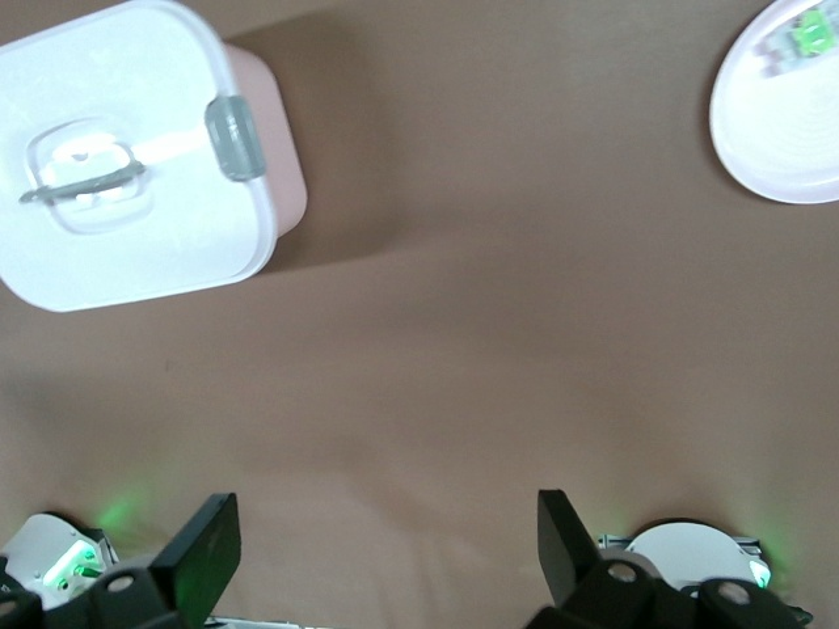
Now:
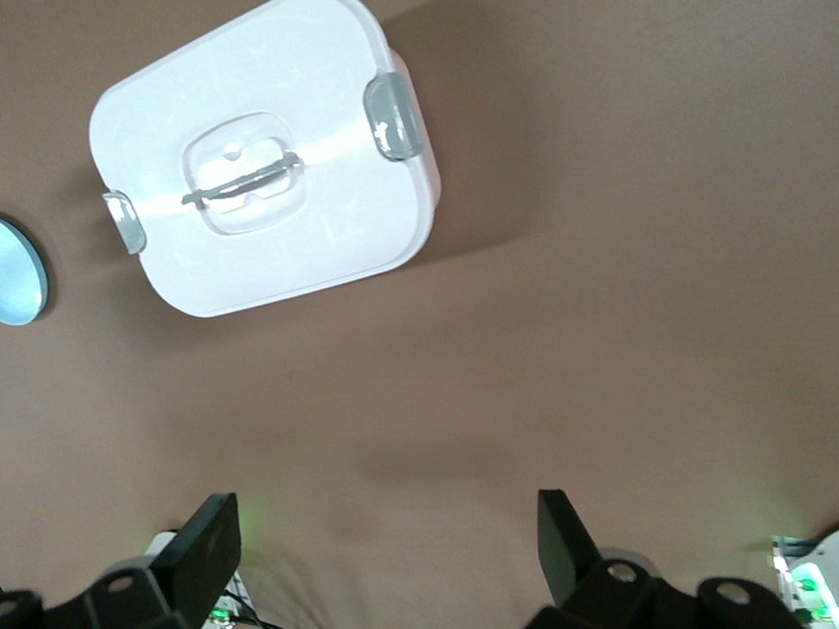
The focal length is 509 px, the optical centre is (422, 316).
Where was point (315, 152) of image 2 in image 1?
[161, 163]
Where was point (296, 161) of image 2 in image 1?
[143, 170]
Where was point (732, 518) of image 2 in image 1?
hidden
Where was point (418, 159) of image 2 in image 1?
[260, 180]
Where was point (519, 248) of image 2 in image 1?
[382, 262]
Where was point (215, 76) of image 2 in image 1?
[57, 75]
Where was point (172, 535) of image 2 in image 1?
[46, 517]
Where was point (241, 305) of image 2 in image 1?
[94, 304]
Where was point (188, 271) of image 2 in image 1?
[38, 266]
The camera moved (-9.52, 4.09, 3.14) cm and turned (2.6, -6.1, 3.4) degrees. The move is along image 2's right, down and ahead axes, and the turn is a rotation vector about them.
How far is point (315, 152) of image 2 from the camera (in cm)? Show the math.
Same point in image 1: (161, 163)
Lens distortion: small
With the camera's turn undone = (161, 163) rotated by (-2.6, 6.1, -3.4) degrees = (221, 208)
Shift in x = 221 - 315 = -94 px
Pixels from centre = 221 - 422 = -201 px
Depth = (focal length × move right - pixels from centre × move ahead) / shift = (509 × (-9.52) - (-201) × 3.14) / (-94) = (-4845.68 - (-631.14)) / (-94) = -4214.54 / (-94) = 44.8 cm
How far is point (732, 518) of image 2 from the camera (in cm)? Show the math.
Same point in image 1: hidden, so can't triangulate
Depth ≈ 60.6 cm
